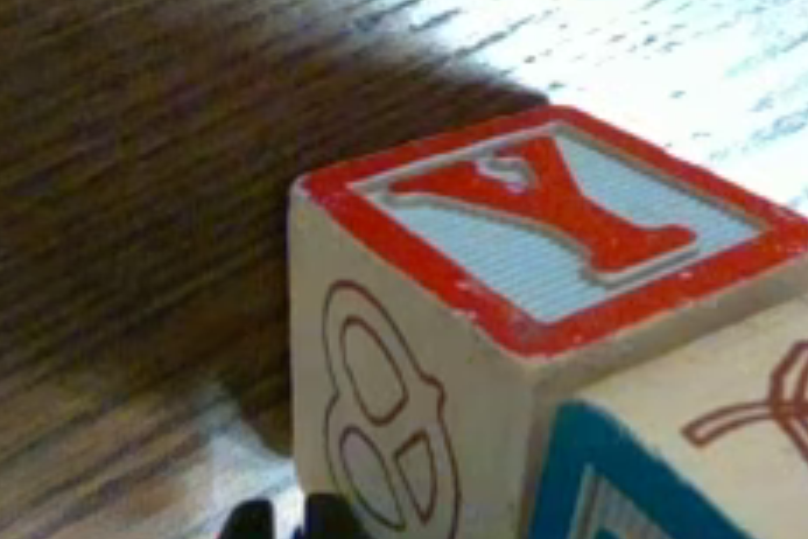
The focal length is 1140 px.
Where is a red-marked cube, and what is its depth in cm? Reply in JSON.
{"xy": [519, 253], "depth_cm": 8.0}
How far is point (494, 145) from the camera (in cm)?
9.6
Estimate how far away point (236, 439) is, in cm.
10.0
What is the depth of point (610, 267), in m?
0.08
